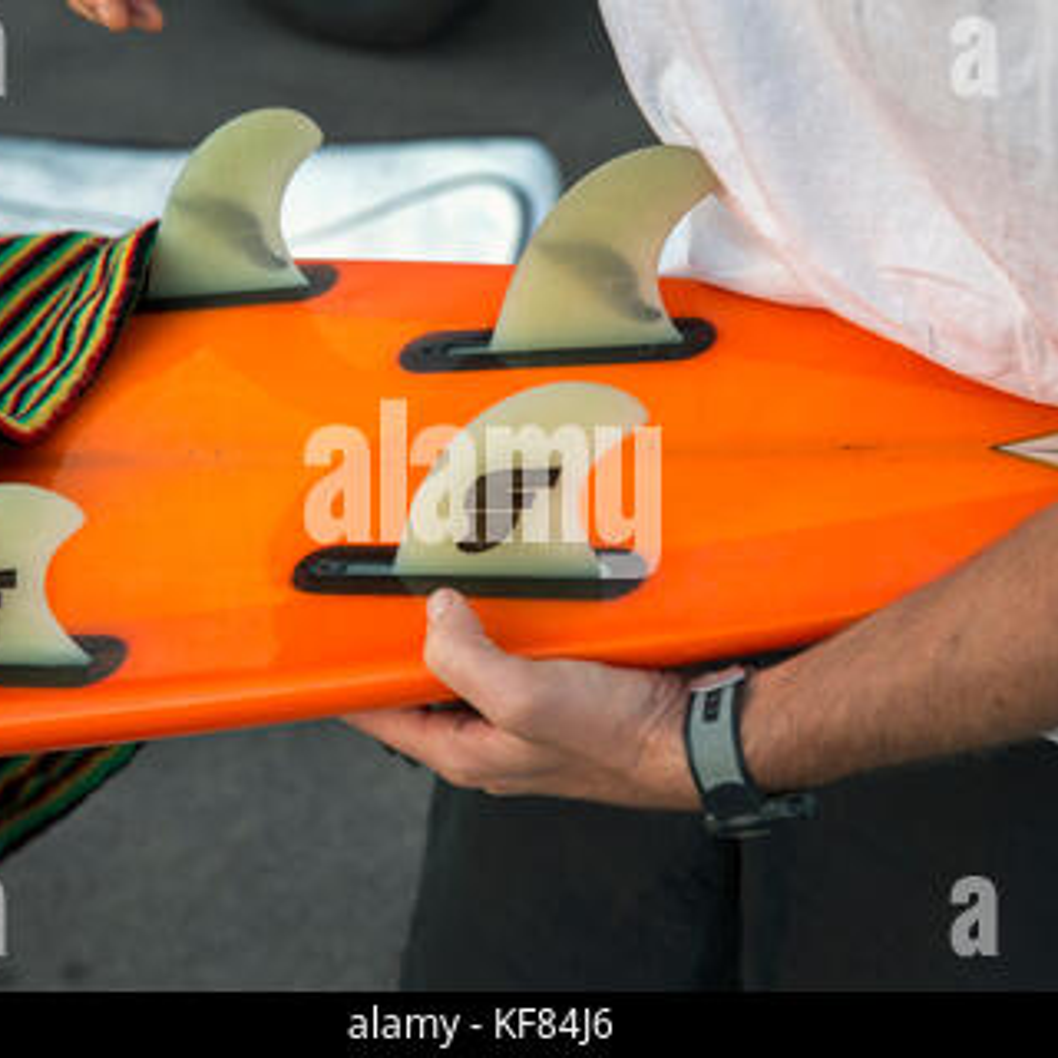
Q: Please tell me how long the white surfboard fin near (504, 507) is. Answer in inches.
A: 6.4
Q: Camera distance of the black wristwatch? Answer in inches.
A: 37.7
